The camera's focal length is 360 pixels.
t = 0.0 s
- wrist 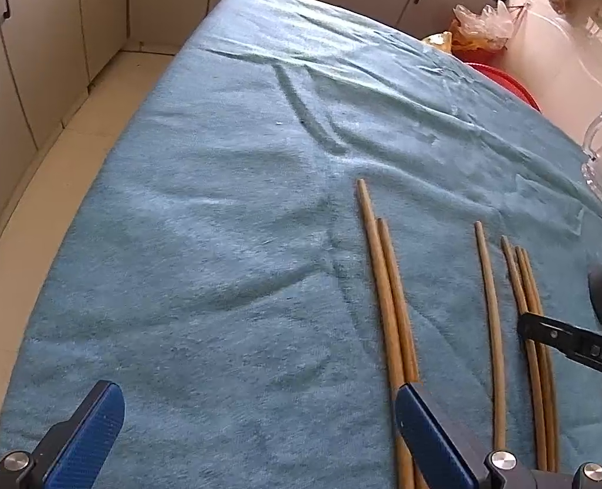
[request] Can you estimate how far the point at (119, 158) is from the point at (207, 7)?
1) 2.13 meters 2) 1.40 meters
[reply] 2
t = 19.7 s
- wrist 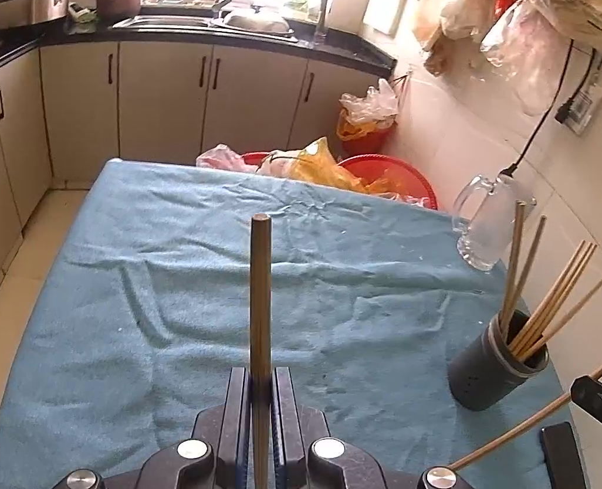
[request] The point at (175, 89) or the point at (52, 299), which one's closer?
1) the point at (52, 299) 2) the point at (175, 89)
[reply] 1
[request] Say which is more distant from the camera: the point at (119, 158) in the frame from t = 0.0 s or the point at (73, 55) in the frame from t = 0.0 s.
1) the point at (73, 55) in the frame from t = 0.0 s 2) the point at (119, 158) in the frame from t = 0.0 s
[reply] 1
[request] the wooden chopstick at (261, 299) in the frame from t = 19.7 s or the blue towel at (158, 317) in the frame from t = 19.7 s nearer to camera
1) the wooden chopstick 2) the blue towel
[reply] 1
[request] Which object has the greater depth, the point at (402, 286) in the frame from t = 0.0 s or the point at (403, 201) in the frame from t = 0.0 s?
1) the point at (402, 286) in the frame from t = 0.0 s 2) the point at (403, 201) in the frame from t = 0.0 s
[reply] 2
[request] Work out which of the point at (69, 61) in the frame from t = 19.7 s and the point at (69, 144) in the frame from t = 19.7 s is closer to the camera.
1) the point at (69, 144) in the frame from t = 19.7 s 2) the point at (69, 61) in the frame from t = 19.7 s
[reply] 2
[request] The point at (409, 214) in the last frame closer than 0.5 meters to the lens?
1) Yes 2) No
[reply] 2
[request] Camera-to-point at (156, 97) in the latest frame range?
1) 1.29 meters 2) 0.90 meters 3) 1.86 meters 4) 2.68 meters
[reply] 1
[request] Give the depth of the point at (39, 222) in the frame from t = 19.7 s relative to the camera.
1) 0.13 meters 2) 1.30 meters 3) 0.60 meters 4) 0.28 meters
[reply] 2
